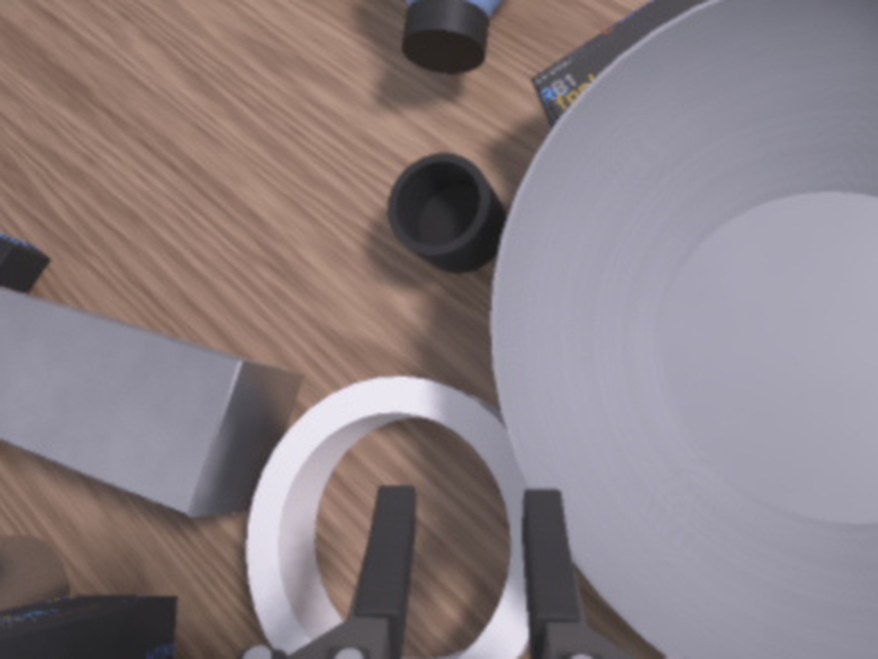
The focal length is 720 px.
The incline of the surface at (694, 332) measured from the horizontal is 0 deg.
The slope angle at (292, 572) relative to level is 89 deg.
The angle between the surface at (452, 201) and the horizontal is 1 deg.
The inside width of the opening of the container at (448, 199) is 0.030 meters.
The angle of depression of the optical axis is 68 deg.
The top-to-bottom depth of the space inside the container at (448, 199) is 0.022 meters.
